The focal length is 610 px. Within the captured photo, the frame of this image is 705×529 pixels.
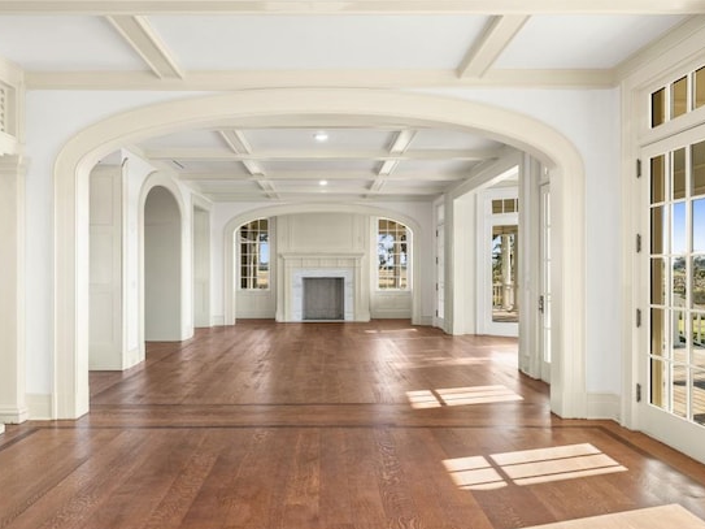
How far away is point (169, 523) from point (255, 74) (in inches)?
140

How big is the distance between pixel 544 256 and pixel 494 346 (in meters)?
3.49

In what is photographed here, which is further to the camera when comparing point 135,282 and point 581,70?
point 135,282

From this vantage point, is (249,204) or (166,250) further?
(249,204)

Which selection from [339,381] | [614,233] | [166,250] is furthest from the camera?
[166,250]

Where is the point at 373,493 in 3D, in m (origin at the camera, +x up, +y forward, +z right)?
(-1.31, 3.50, 0.12)

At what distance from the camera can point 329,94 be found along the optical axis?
5147 millimetres

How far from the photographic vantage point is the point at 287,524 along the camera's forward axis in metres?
3.06

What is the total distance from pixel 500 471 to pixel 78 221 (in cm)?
396

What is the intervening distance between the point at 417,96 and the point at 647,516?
3.54 m

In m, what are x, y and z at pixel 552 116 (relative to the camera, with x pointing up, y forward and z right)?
(1.26, 5.20, 1.71)

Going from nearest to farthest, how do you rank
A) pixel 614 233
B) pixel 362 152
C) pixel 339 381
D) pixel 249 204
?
pixel 614 233 < pixel 339 381 < pixel 362 152 < pixel 249 204

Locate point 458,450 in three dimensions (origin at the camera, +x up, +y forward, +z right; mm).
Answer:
(-1317, 4329, 756)

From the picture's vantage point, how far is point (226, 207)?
14067 millimetres

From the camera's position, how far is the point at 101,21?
4.07m

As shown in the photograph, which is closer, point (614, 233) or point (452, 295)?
point (614, 233)

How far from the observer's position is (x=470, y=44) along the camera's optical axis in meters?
4.54

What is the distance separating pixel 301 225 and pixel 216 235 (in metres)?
2.36

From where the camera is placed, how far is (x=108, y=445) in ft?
14.7

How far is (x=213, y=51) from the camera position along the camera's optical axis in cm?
467

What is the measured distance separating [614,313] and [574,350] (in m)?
0.45

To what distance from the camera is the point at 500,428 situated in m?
4.91

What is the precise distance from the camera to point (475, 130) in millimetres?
5306
